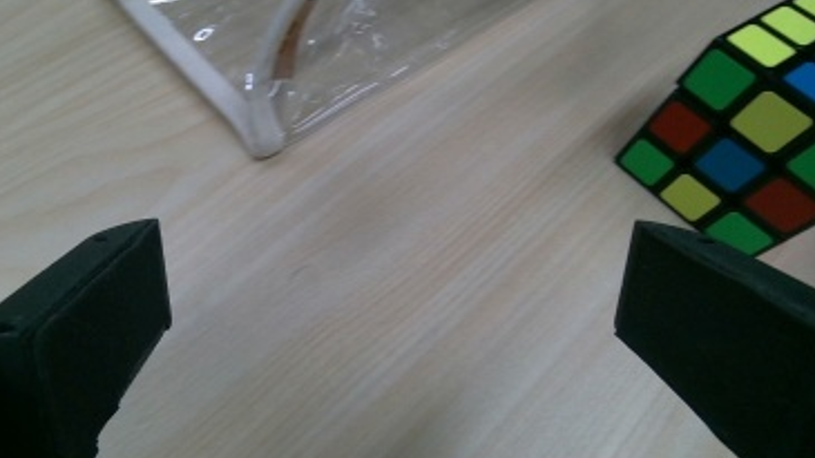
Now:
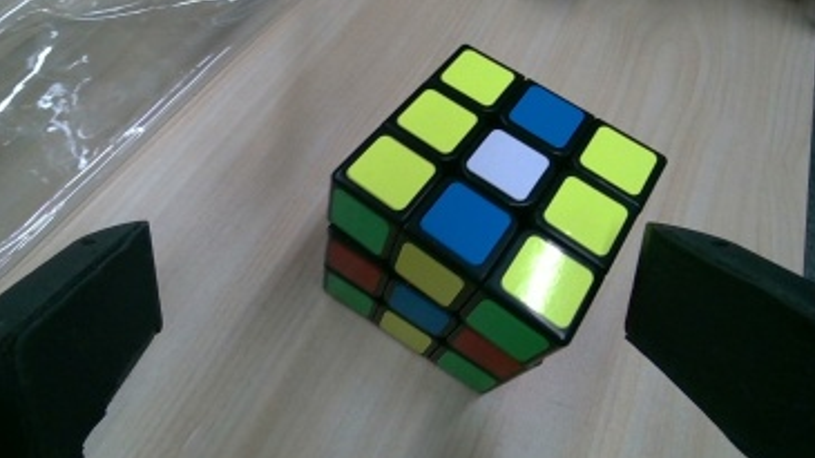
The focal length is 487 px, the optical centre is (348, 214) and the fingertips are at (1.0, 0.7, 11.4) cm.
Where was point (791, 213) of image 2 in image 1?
out of view
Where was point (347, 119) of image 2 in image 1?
[636, 56]
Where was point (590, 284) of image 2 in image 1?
out of view
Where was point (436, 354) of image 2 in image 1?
[712, 219]
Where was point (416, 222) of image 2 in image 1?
[780, 76]
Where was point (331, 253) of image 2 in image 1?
[657, 118]
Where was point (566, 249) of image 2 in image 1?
out of view
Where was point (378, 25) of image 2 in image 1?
out of view
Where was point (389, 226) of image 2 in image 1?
[753, 80]
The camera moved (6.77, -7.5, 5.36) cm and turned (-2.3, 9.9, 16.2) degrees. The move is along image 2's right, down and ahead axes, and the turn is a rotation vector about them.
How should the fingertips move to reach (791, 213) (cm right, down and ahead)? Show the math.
Same point in image 1: out of view, so can't triangulate
Estimated depth ≈ 17.9 cm
Right of the camera ≈ 16.5 cm
Down from the camera ≈ -0.1 cm
From the fingertips = (right, down, depth) - fingertips = (16.5, -0.1, 17.9) - (1.0, 0.7, 11.4) = (15.5, -0.8, 6.5) cm
Is that point where the fingertips would close? no
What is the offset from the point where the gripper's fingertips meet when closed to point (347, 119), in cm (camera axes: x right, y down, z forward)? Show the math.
Same point in image 1: (636, 56)
Lens distortion: small
With the camera's turn undone = (636, 56) rotated by (2.3, -9.9, -16.2) degrees = (483, -12)
Shift in x = 483 - 347 = 136 px
Pixels from centre = 483 - 348 = 135 px
Depth = (focal length · move right - pixels from centre · move ahead) / shift = (487 · 6.77 - 135 · 5.36) / 136 = (3296.99 - 723.6) / 136 = 2573.39 / 136 = 18.9 cm
Right of the camera = (x - centre x) · depth / focal length = (347 - 348) · 18.9 / 487 = 0.0 cm
Down from the camera = (y - centre y) · depth / focal length = (119 - 214) · 18.9 / 487 = -3.7 cm
From the fingertips = (right, down, depth) - fingertips = (0.0, -3.7, 18.9) - (1.0, 0.7, 11.4) = (-1.0, -4.4, 7.5) cm
Is that point where the fingertips would close? no
